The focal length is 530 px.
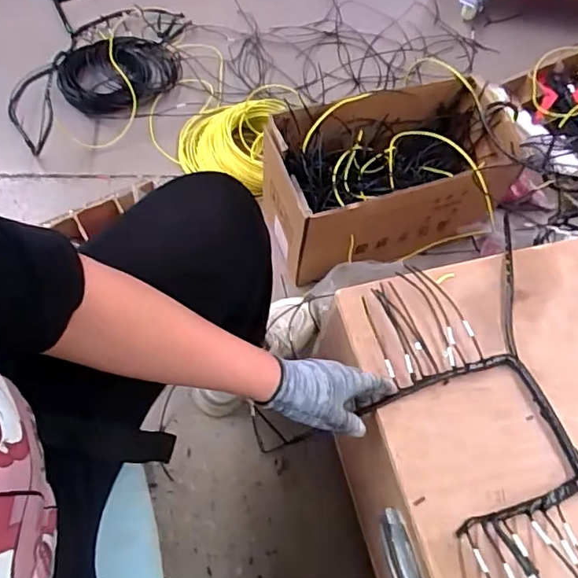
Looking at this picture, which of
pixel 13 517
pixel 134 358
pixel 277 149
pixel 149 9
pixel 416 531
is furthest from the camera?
pixel 149 9

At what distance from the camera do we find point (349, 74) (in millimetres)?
1214

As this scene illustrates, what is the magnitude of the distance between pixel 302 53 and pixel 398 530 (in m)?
1.063

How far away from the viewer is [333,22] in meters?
1.263

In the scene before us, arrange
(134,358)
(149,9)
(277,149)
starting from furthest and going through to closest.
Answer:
(149,9), (277,149), (134,358)

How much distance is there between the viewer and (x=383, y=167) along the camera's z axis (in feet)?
3.213

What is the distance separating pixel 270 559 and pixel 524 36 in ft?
4.321

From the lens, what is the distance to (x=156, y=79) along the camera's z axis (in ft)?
3.772

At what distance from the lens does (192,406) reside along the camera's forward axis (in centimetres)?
89.7

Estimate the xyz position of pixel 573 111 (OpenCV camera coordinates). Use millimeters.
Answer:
(562, -354, 1064)

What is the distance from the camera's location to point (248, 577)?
0.805 m

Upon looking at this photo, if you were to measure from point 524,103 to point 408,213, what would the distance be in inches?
17.84

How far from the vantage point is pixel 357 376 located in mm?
575

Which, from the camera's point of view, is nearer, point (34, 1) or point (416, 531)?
point (416, 531)

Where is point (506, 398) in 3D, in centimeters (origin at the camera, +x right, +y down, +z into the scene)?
(25.1, 12.5, 63.9)

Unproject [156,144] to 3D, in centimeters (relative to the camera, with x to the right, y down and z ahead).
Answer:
(-27.7, -30.3, 108.0)

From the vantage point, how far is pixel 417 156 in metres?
0.970

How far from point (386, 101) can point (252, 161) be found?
0.917 feet

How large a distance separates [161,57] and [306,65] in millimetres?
356

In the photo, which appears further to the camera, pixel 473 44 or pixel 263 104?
pixel 473 44

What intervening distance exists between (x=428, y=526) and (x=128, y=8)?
122.9 centimetres

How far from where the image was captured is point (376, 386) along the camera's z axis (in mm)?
582

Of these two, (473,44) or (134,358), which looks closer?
(134,358)
